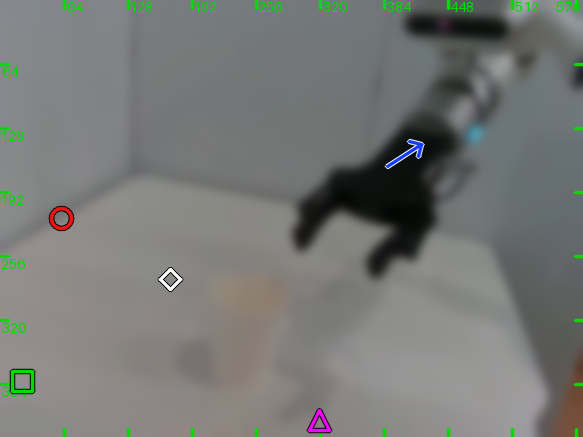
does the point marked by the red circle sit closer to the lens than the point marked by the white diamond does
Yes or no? No.
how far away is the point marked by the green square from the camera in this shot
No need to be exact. 45 centimeters.
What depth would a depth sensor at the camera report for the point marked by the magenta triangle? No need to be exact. 46 centimeters.
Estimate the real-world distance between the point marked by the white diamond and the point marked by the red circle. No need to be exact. 23 centimeters.
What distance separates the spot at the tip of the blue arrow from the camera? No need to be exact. 44 centimeters.
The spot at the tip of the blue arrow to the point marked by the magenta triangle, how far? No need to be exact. 24 centimeters.
